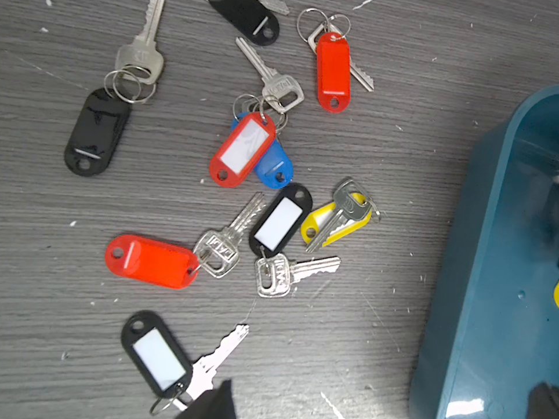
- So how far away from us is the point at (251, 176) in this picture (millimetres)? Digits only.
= 254
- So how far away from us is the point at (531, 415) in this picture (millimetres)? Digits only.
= 85
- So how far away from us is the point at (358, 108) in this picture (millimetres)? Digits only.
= 260
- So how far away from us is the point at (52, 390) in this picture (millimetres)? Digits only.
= 244
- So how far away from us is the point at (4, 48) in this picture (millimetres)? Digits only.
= 250
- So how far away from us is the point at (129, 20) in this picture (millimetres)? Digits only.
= 254
